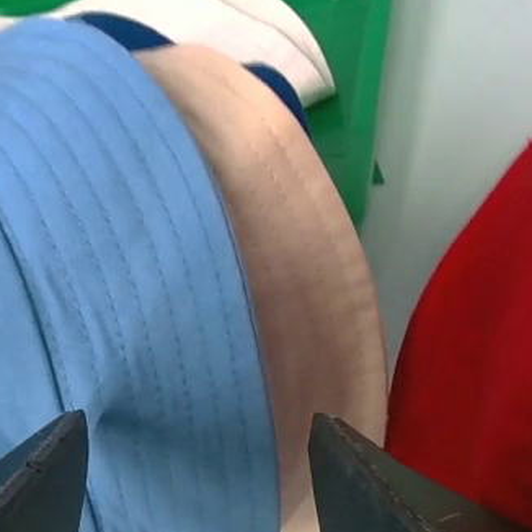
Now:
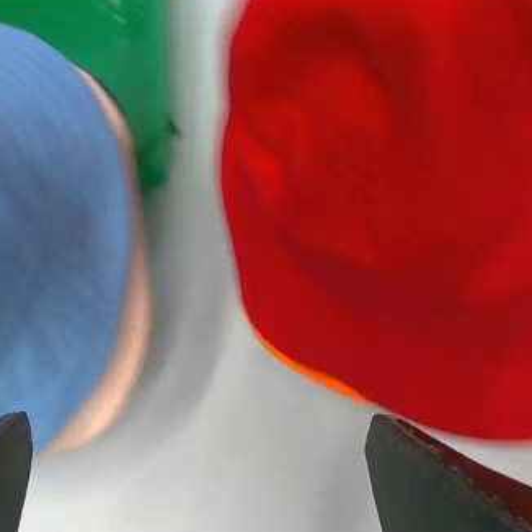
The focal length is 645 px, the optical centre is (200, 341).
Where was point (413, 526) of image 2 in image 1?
on the gripper
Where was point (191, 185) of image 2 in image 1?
[383, 255]
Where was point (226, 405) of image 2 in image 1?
out of view
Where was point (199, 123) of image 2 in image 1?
[408, 165]
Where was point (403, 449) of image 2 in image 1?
on the gripper
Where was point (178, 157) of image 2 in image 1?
[371, 210]
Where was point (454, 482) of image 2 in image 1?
on the gripper
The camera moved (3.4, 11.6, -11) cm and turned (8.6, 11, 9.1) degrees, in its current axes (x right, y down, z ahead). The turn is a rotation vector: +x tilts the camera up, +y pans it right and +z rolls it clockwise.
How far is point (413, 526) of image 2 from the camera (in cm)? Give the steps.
Same point in image 1: it moves with the camera, so can't triangulate
Depth ≈ 11.8 cm
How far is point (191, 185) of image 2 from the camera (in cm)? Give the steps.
Same point in image 1: (383, 255)
Lens distortion: small
Without the rotation = (383, 255) rotated by (-8.6, -11, -9.1) degrees = (246, 336)
Shift in y = 336 − 185 = 151 px
Pixels from centre = 336 − 341 = -5 px
Depth = (focal length × move down − pixels from centre × move ahead) / shift = (645 × 11.6 − (-5) × (-11)) / 151 = (7482 − 55) / 151 = 7427 / 151 = 49.2 cm
